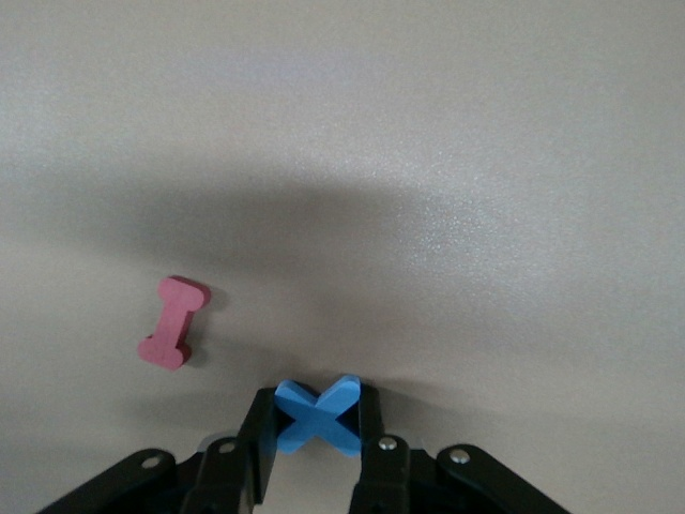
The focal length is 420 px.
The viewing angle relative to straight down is 6 degrees.
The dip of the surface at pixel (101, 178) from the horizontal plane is 0 degrees.
